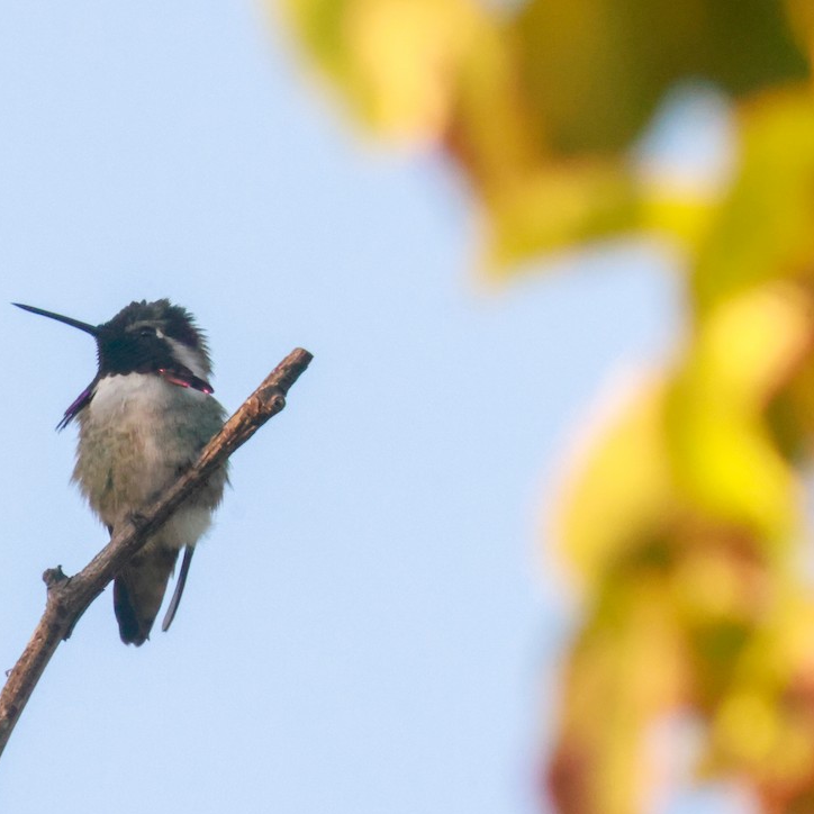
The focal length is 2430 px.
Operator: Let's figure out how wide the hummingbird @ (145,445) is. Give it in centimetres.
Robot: 3.1 cm.
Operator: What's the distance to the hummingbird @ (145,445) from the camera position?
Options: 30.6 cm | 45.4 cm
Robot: 45.4 cm
